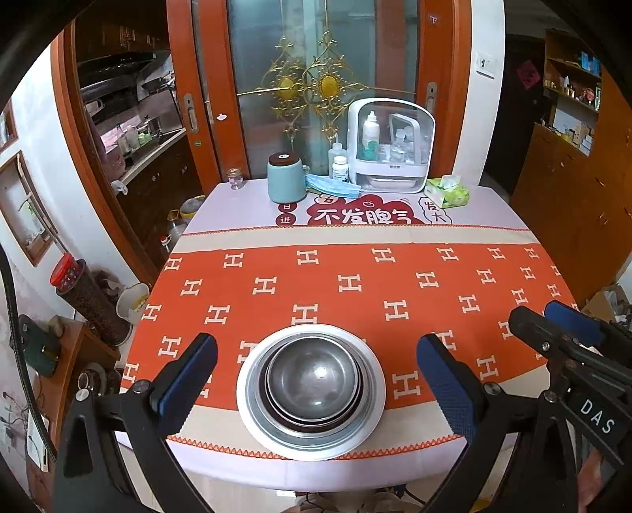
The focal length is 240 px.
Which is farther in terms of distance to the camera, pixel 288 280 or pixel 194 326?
pixel 288 280

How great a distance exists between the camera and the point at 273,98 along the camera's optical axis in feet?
2.187

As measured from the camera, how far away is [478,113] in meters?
0.608

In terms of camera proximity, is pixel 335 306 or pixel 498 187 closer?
pixel 335 306

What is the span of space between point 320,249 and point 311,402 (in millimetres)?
370

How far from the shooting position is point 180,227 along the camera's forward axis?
1553mm

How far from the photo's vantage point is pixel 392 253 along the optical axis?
557mm

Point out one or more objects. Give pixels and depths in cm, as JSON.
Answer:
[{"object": "nested bowls", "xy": [313, 376], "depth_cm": 29.3}]

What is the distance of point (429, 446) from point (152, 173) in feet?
6.227

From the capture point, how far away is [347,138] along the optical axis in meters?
0.699

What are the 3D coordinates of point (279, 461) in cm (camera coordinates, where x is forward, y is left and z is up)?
(27.2, 5.2, -28.5)

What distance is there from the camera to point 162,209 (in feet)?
4.833

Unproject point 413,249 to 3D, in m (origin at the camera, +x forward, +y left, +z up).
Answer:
(0.564, -0.243, 0.044)

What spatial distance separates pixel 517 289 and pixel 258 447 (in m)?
0.659

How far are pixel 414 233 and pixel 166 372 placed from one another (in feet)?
2.074

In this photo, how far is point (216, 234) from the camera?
0.628 meters

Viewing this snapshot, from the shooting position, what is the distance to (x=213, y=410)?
32.3 cm

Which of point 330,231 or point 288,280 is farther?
point 330,231
